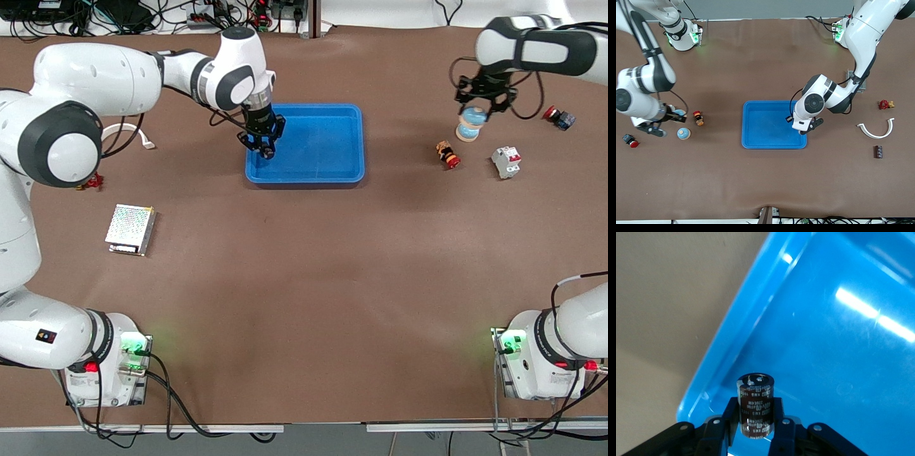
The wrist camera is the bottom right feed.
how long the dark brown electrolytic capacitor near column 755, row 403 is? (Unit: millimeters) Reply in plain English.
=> I make the dark brown electrolytic capacitor near column 755, row 403 about 52 mm.
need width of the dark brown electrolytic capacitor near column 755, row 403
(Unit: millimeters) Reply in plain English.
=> Around 27 mm across.
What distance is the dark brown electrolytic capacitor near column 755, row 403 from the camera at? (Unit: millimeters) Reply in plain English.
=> 136 mm.
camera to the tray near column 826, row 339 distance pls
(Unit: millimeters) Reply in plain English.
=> 167 mm, roughly.
